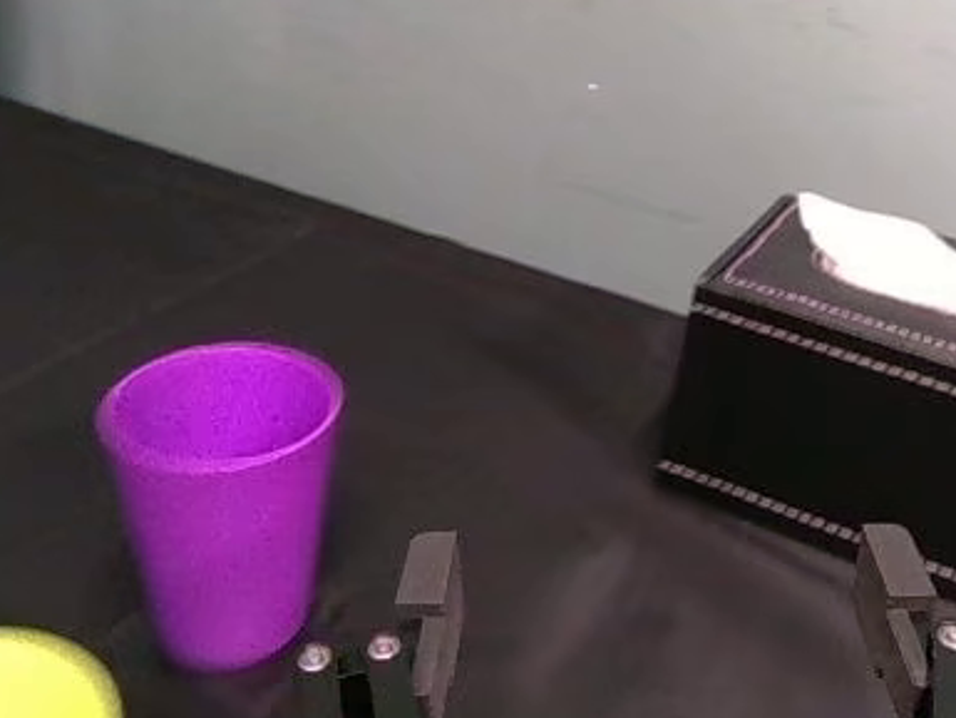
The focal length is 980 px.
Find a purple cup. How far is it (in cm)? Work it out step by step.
Location: (217, 433)
Opposite edges: (203, 346), (287, 640)
Size in the image = √((287 − 203)² + (640 − 346)²) = 306 px
Real size ≈ 9.4 cm
Distance = focal length × real size ÷ size in the image = 980 × 9.4 ÷ 306 = 30.1 cm
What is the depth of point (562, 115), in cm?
82.9
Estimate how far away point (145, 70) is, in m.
1.03
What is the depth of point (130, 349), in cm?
44.2
